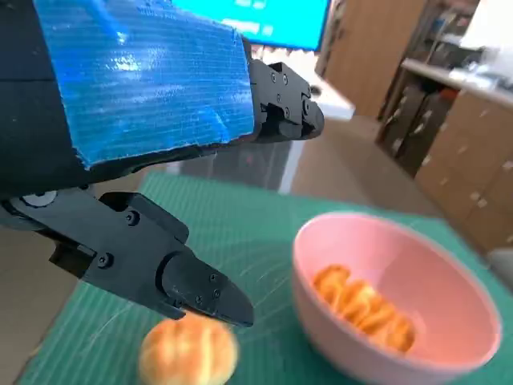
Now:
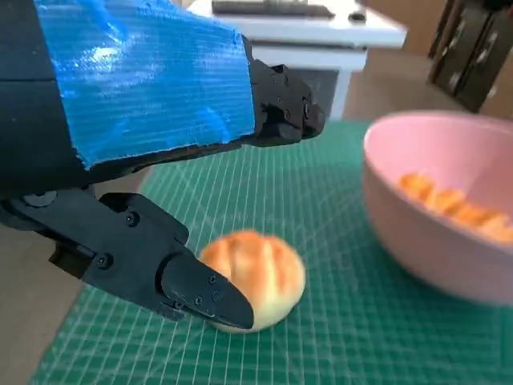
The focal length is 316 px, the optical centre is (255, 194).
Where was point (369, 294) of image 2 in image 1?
[289, 372]
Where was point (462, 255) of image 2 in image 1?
[356, 351]
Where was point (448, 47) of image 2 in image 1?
[392, 116]
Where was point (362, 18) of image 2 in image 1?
[319, 92]
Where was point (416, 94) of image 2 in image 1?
[364, 153]
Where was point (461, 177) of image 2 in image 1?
[375, 266]
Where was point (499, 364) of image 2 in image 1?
out of view
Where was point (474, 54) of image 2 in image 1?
[413, 125]
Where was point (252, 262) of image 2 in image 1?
[192, 347]
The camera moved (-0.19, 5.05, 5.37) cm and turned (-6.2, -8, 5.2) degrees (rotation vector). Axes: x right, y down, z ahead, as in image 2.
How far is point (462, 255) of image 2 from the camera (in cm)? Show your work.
Same point in image 1: (356, 351)
Lens distortion: small
Corrected for the turn = (356, 351) rotated by (6.2, 8, -5.2) degrees = (414, 306)
Shift in y = 306 - 255 = 51 px
Pixels from centre = 306 - 194 = 112 px
Depth = (focal length · move down - pixels from centre · move ahead) / shift = (316 · 5.05 - 112 · 5.37) / 51 = (1595.8 - 601.44) / 51 = 994.36 / 51 = 19.5 cm
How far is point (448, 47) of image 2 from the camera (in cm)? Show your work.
Same point in image 1: (392, 116)
Lens distortion: small
Corrected for the turn = (392, 116) rotated by (6.2, 8, -5.2) degrees = (444, 55)
Shift in y = 55 - 47 = 8 px, too small to triangulate
Depth by eye ≈ 259.1 cm
